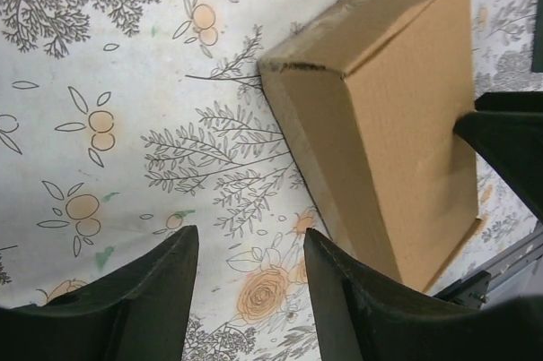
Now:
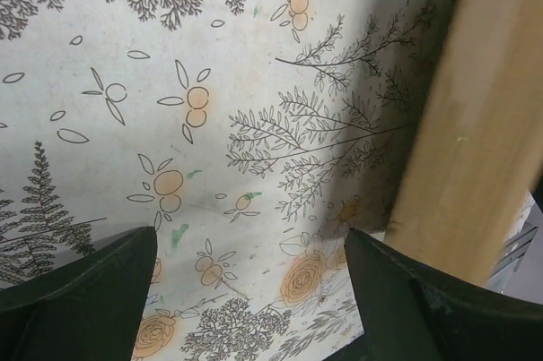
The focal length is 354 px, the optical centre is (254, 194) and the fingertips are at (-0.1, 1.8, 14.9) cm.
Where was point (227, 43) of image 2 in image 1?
[126, 65]
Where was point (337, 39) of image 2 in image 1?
[257, 50]
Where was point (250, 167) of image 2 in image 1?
[176, 186]
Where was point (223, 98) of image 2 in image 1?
[130, 119]
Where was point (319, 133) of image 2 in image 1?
[254, 146]
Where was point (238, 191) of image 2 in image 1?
[166, 210]
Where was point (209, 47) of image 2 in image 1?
[105, 71]
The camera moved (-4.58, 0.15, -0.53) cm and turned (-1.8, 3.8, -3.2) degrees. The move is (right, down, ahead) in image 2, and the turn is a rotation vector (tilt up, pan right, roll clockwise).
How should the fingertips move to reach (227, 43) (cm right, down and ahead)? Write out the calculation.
In image 1: (126, 65)
Lens distortion: small
Corrected for the turn = (126, 65) rotated by (1.8, -3.8, 3.2) degrees = (105, 41)
Shift in x = 105 − 227 = -122 px
Pixels from centre = 105 − 254 = -149 px
Depth = (focal length × move right − pixels from centre × move ahead) ÷ shift = (354 × (-4.58) − (-149) × (-0.53)) ÷ (-122) = (-1621.32 − 78.97) ÷ (-122) = -1700.29 ÷ (-122) = 13.9 cm
Right of the camera = (x − centre x) × depth ÷ focal length = (227 − 254) × 13.9 ÷ 354 = -1.1 cm
Down from the camera = (y − centre y) × depth ÷ focal length = (43 − 194) × 13.9 ÷ 354 = -5.9 cm
From the fingertips = (right, down, depth) − fingertips = (-1.1, -5.9, 13.9) − (-0.1, 1.8, 14.9) = (-1.0, -7.7, -1.0) cm
If I closed now, would that point be between the fingertips? no
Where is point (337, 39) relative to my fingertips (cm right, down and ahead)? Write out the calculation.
In image 1: (257, 50)
Lens distortion: small
Corrected for the turn = (257, 50) rotated by (1.8, -3.8, 3.2) degrees = (242, 36)
Shift in x = 242 − 337 = -95 px
Pixels from centre = 242 − 254 = -12 px
Depth = (focal length × move right − pixels from centre × move ahead) ÷ shift = (354 × (-4.58) − (-12) × (-0.53)) ÷ (-95) = (-1621.32 − 6.36) ÷ (-95) = -1627.68 ÷ (-95) = 17.1 cm
Right of the camera = (x − centre x) × depth ÷ focal length = (337 − 254) × 17.1 ÷ 354 = 4.0 cm
Down from the camera = (y − centre y) × depth ÷ focal length = (39 − 194) × 17.1 ÷ 354 = -7.5 cm
From the fingertips = (right, down, depth) − fingertips = (4.0, -7.5, 17.1) − (-0.1, 1.8, 14.9) = (4.1, -9.3, 2.2) cm
If I closed now, would that point be between the fingertips? no
